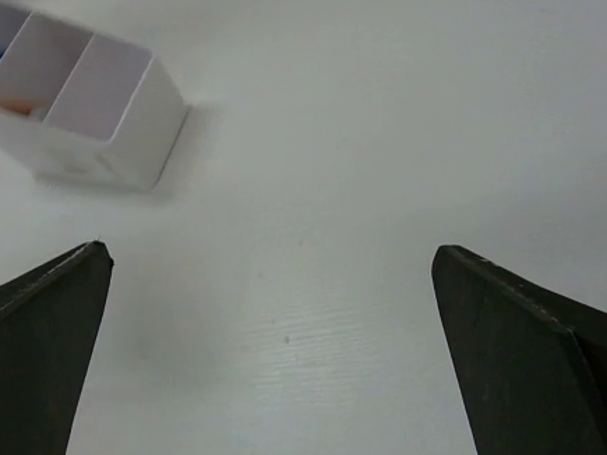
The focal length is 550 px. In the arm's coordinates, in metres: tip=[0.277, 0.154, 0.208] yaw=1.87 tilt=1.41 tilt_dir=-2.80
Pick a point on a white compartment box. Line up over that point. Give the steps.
White compartment box: pixel (102, 124)
Where the gripper would land: (369, 397)
Error right in the picture ~ -0.189 m
Error up in the picture ~ 0.210 m
Picture right, in the arm's axes = (cos(yaw), sin(yaw)) = (cos(1.87), sin(1.87)) = (-0.295, 0.956)
Picture up, in the arm's axes = (-sin(yaw), cos(yaw)) = (-0.956, -0.295)
Move = error right * picture right + error up * picture up = -0.189 * (-0.295, 0.956) + 0.210 * (-0.956, -0.295) = (-0.145, -0.243) m
New position = tip + move = (0.277, 0.154) + (-0.145, -0.243) = (0.132, -0.089) m
Distance to move = sqrt((-0.145)**2 + (-0.243)**2) = 0.283 m
Lined up before moving (within 0.02 m)? 0.283 >= 0.02, so no
